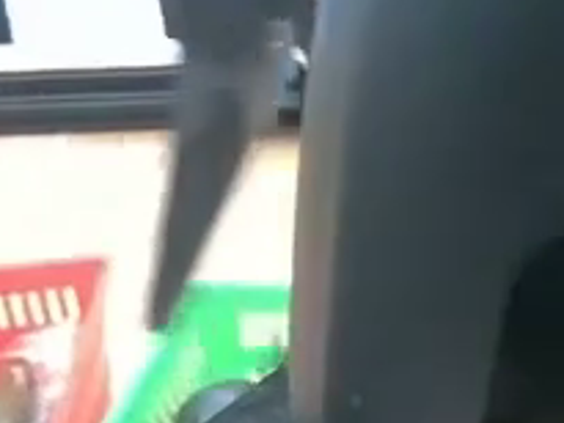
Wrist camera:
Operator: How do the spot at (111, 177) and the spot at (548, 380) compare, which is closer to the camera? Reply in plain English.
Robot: Should be the spot at (548, 380).
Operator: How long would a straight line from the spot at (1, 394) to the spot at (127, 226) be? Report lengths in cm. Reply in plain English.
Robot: That's roughly 19 cm.
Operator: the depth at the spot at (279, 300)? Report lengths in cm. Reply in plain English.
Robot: 35 cm or so.
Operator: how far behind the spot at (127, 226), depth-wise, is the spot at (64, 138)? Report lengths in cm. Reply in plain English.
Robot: That's about 12 cm.
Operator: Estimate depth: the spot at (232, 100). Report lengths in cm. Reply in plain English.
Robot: Looks like 18 cm.
